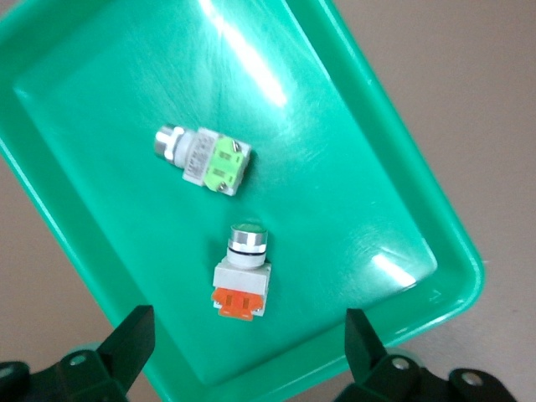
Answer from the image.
Q: Operator question: is the green tray at pixel [272, 74] to the gripper's left in this view? Reply YES or NO.
A: NO.
Q: Do the fingers need to come up or go down in the wrist cam's view to aim at the green tray at pixel [272, 74]?
A: Up.
Q: Along the approach direction, how far is the green tray at pixel [272, 74] past the fingertips? Roughly is fine.
A: 8 cm.
